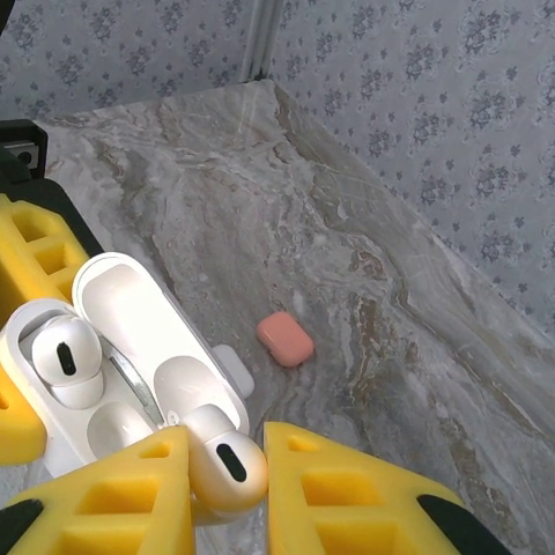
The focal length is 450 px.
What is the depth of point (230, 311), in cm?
50.4
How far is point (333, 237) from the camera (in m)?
0.601
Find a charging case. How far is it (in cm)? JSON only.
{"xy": [131, 309], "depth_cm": 11.2}
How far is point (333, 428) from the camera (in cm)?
43.7
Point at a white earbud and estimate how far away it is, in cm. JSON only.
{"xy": [228, 467], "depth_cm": 8.5}
